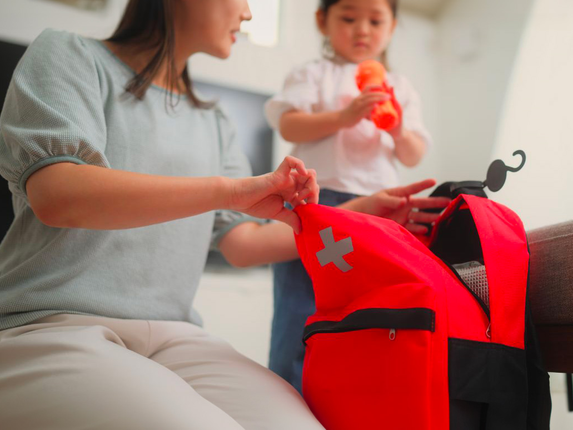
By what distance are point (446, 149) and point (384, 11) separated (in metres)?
1.88

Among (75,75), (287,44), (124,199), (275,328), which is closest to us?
(124,199)

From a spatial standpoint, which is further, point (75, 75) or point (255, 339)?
point (255, 339)

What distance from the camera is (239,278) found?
7.31ft

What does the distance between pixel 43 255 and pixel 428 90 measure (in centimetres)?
270

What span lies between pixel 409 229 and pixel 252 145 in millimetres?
1668

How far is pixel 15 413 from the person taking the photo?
1.74 ft

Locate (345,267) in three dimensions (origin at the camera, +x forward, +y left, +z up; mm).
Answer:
(641, -75, -67)

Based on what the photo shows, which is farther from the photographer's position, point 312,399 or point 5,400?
point 312,399

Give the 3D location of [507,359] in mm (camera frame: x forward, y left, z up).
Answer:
(552, -245, -160)

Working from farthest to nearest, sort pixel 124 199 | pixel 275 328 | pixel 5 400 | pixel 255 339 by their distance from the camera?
pixel 255 339, pixel 275 328, pixel 124 199, pixel 5 400

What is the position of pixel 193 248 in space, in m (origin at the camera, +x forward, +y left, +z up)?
(0.90, 0.16, -0.06)

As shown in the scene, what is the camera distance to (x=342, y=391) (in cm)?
61

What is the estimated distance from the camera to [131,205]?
2.10ft

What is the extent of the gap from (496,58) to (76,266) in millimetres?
2456

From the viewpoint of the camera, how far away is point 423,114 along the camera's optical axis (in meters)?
2.96

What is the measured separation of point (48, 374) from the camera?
0.55 m

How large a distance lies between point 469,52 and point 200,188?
2.57 m

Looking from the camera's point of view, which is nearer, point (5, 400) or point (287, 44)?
point (5, 400)

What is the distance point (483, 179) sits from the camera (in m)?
0.82

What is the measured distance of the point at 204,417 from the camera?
530 millimetres

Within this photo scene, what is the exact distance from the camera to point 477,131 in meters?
2.60

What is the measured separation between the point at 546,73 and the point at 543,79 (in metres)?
0.03
